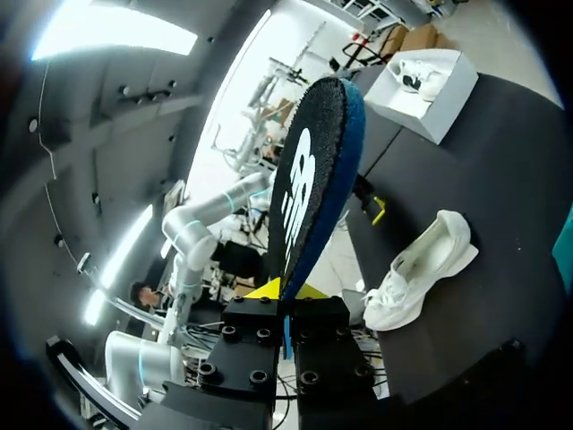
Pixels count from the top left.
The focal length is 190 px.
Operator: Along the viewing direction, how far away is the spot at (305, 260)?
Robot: 2.7 inches
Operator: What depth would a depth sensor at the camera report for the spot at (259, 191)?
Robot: 29.9 inches
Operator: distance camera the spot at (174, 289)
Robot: 26.1 inches
